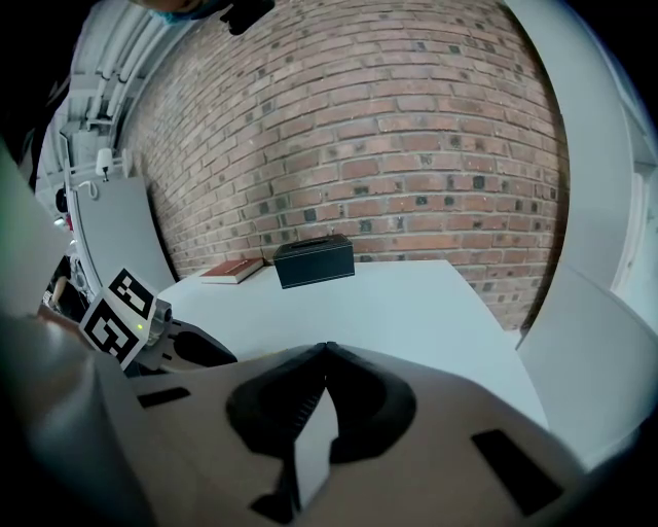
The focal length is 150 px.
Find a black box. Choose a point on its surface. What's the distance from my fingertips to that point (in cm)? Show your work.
Where the fingertips would meet: at (319, 337), depth ≈ 10.7 cm
Black box: at (323, 258), depth ≈ 38.3 cm
Ahead = object depth - fingertip depth = 38.3 - 10.7 = 27.6 cm
Right of the fingertips ≈ -0.8 cm
Down from the fingertips ≈ -6.7 cm
Distance = sqrt(ahead^2 + right^2 + down^2) = sqrt(27.6^2 + (-0.8)^2 + (-6.7)^2) = 28.4 cm
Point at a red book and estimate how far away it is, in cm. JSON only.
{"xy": [231, 272], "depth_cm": 51.4}
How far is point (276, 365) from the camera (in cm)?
7.2
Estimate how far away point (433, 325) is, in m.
0.211
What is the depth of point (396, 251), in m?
0.466
